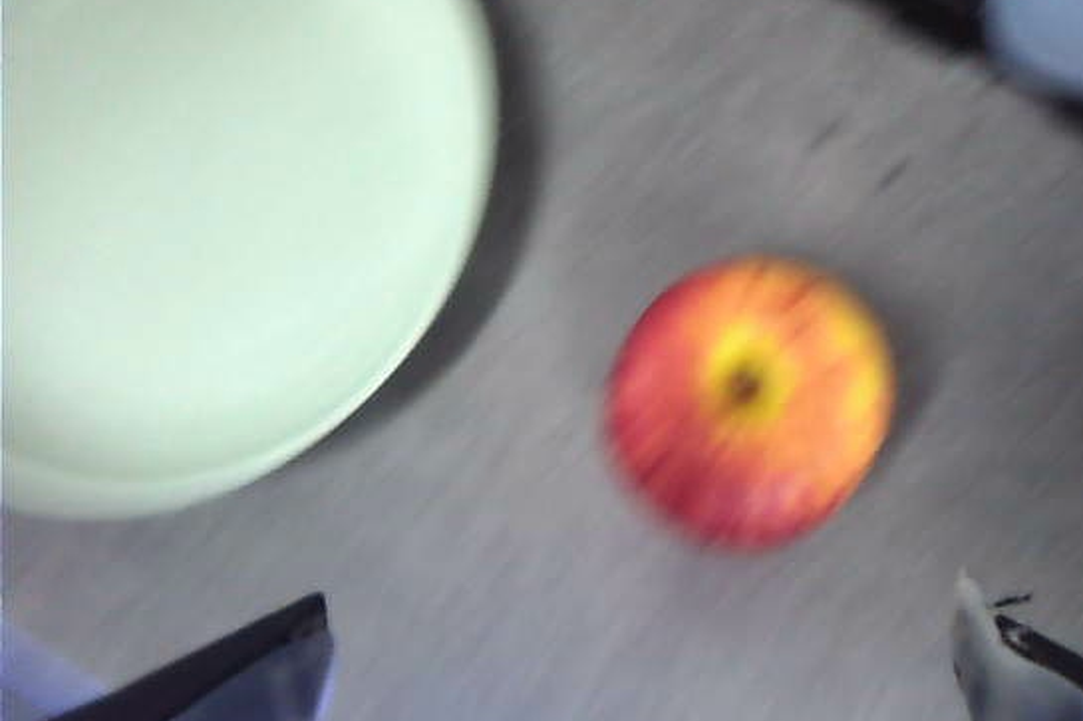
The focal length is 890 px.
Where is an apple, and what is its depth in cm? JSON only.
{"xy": [752, 382], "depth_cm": 21.3}
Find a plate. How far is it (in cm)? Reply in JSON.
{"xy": [249, 161], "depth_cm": 28.4}
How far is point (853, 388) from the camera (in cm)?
21.0
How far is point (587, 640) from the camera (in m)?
0.271
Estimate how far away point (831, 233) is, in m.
0.278
